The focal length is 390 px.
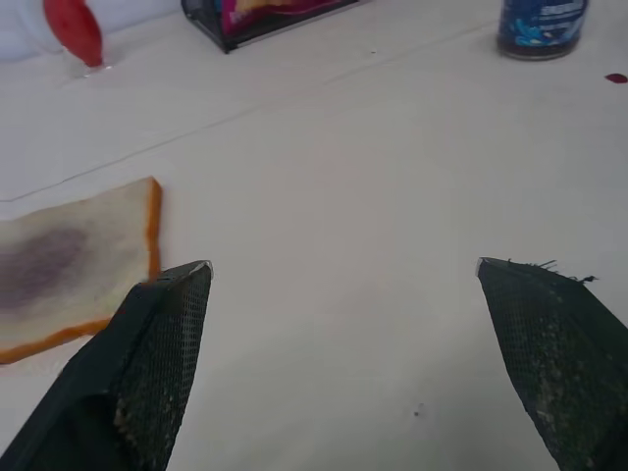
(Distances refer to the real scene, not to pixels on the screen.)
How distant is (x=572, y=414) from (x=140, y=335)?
0.074m

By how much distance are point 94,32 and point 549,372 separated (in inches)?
21.23

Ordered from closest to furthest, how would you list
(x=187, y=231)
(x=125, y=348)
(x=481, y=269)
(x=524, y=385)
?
(x=125, y=348), (x=524, y=385), (x=481, y=269), (x=187, y=231)

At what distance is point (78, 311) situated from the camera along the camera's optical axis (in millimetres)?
184

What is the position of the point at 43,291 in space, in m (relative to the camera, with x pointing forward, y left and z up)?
(0.197, 0.136, -0.025)

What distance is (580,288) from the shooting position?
0.237 feet

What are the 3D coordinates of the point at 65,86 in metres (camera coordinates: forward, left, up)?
(0.445, 0.286, 0.181)

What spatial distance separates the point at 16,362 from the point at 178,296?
158 millimetres

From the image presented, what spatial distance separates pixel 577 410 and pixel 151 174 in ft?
0.907

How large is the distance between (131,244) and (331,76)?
0.739 feet

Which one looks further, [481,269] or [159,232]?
[159,232]

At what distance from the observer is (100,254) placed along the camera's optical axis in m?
0.209

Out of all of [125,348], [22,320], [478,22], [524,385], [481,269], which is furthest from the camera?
[478,22]

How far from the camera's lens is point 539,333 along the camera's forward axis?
0.247 ft

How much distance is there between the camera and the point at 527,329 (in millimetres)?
79

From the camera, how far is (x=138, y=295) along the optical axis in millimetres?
73

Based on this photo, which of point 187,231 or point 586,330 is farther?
point 187,231

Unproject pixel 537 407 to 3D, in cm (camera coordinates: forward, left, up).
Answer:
(7.6, -4.5, -3.3)

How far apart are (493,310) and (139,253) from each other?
0.175 meters

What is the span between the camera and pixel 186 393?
3.25 inches

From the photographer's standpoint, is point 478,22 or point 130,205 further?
point 478,22

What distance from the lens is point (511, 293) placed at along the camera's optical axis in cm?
8.6

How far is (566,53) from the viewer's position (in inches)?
11.40
